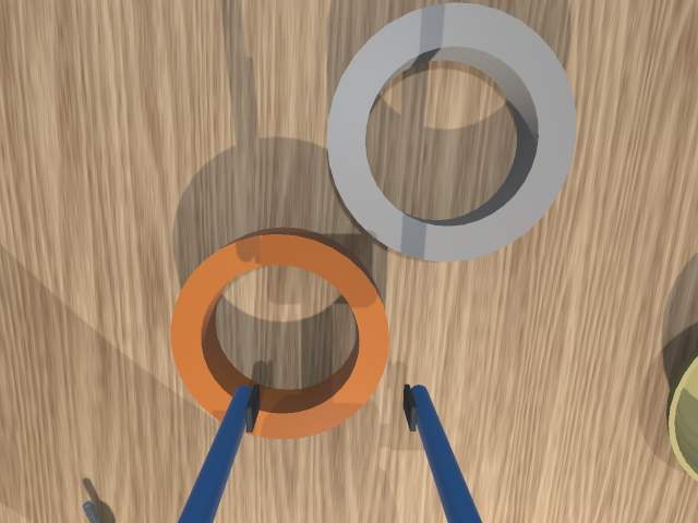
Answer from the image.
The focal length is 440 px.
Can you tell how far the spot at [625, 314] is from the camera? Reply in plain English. That's 234 mm.
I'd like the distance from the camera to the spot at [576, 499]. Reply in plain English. The depth is 258 mm.
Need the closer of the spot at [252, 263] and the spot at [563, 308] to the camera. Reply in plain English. That's the spot at [252, 263].
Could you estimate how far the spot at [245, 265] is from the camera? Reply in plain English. About 201 mm from the camera.
